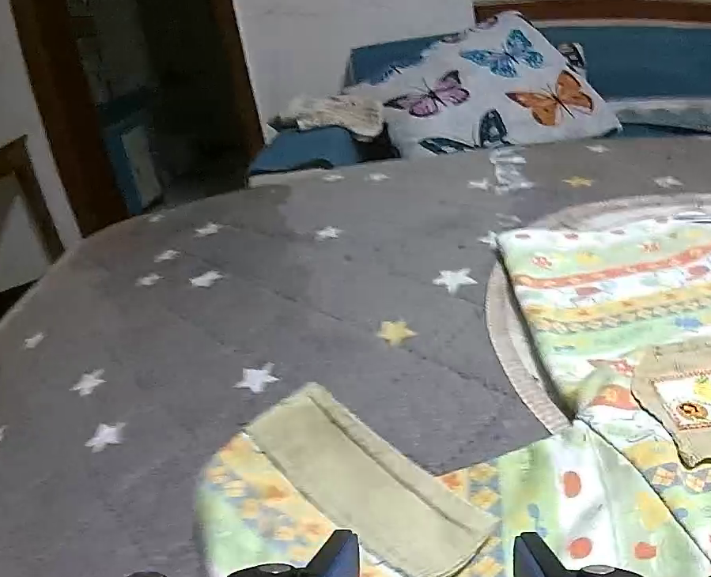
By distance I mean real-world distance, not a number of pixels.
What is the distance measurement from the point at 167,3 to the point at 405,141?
2779 millimetres

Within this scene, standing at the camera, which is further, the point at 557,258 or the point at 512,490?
the point at 557,258

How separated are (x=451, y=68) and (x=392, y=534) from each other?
60.52 inches

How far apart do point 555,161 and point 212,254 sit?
0.315 meters

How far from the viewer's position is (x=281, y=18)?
184.8 cm

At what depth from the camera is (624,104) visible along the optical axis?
1.670m

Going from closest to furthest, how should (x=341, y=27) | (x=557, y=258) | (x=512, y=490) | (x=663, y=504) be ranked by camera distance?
(x=663, y=504)
(x=512, y=490)
(x=557, y=258)
(x=341, y=27)

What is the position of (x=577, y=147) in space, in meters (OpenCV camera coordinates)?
(0.216, -0.149, 0.553)

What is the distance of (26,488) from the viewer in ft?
0.873

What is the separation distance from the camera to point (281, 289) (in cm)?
38.9

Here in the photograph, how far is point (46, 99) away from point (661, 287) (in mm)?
2329

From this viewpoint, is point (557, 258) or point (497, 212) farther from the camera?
point (497, 212)

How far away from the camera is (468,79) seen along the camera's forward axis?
59.09 inches

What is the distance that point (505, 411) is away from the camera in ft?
0.784

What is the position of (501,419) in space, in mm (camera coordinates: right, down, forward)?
(60, 54, 235)

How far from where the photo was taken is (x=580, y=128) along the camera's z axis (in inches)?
56.88

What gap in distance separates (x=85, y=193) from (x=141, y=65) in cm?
179.5

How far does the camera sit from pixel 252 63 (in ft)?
6.314

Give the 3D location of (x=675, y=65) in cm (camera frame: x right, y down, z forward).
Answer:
(98.6, -77.5, 162.3)

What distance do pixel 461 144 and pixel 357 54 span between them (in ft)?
1.954

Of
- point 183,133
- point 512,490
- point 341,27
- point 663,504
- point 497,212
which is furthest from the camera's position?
point 183,133

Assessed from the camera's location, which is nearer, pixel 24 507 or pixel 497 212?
pixel 24 507

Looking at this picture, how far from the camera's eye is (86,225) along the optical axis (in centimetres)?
225.5
